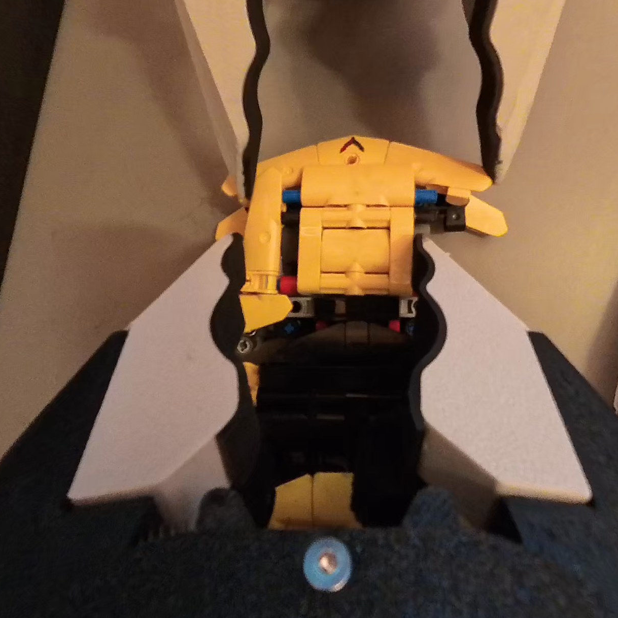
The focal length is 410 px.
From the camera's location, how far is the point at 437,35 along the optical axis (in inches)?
6.49

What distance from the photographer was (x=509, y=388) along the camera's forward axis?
0.249ft

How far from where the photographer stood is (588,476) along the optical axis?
6.2cm

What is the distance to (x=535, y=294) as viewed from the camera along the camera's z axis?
0.170 meters

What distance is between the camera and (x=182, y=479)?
0.220 ft

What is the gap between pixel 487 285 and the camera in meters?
0.173

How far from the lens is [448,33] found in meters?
0.164

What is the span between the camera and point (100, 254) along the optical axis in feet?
0.657
